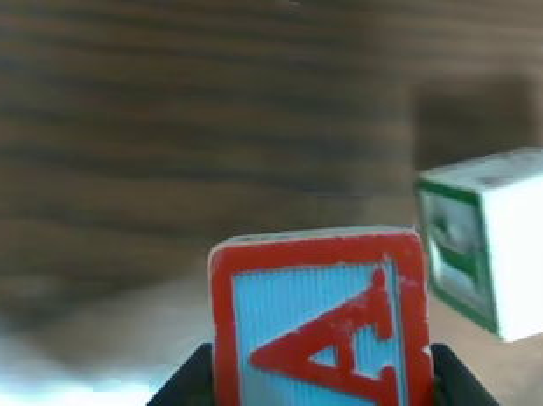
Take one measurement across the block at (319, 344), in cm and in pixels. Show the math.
Actual size: about 3.0 cm
Endpoints: (213, 351), (428, 337)
Size in pixels = sqrt((428 - 213)^2 + (351 - 337)^2) = 215 px
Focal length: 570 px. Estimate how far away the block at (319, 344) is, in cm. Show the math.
Distance = focal length * actual size / size in pixels = 570 * 3.0 / 215 = 8.0 cm
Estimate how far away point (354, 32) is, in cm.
12.4
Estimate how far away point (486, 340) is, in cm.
14.1
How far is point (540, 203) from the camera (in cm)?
10.7
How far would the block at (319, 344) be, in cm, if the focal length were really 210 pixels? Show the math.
Distance = focal length * actual size / size in pixels = 210 * 3.0 / 215 = 2.9 cm
